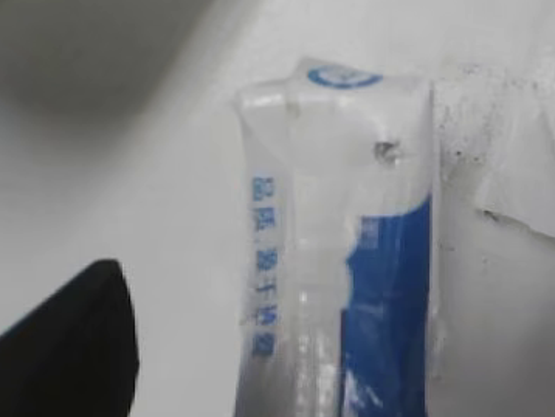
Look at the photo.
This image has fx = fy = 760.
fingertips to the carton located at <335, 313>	0.9 centimeters
